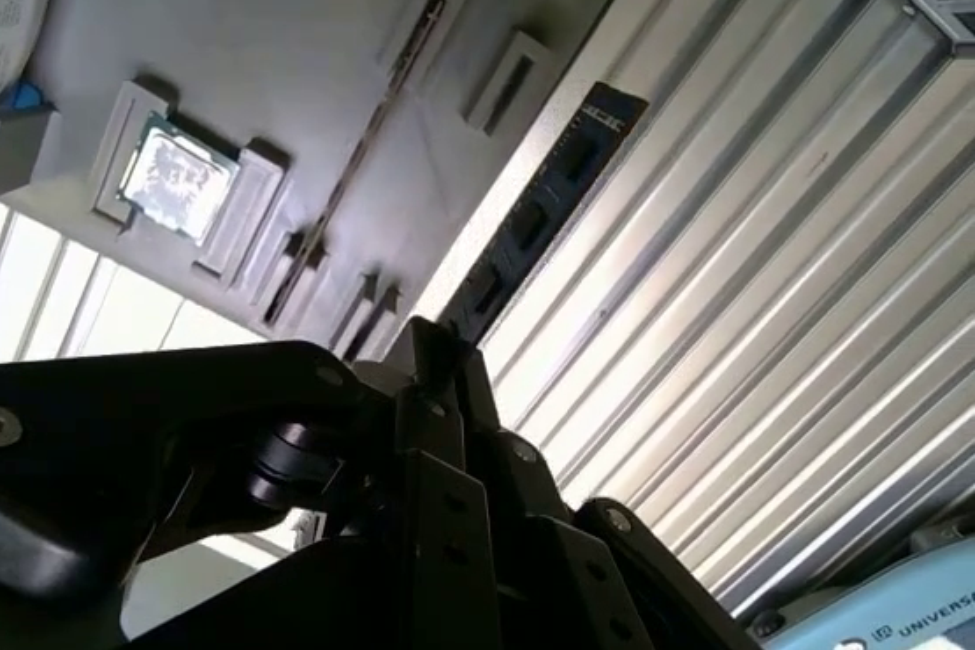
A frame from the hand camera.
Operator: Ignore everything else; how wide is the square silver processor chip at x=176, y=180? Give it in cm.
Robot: 3.6 cm
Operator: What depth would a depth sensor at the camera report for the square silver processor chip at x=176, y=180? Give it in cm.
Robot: 26.2 cm
